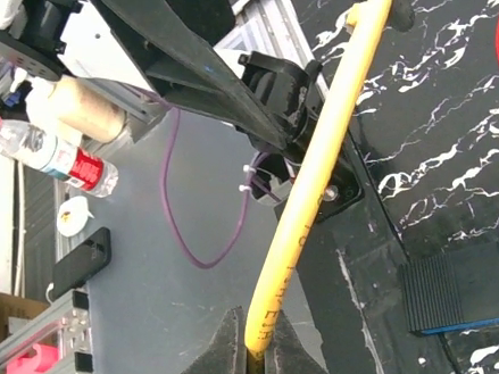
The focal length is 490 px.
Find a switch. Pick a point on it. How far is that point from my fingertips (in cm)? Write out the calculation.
Where the fingertips would meet: pixel (238, 311), depth ≈ 14.9 cm
Switch: pixel (487, 280), depth ≈ 41.7 cm
Forward = object depth − fingertip depth = 41.7 − 14.9 = 26.8 cm
Right of the fingertips ≈ 19.7 cm
Down from the fingertips ≈ 0.6 cm
Total distance = √(forward² + right² + down²) = √(26.8² + 19.7² + 0.6²) = 33.3 cm
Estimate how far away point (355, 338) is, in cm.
50.1
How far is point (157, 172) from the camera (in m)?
0.801
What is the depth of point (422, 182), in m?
0.508
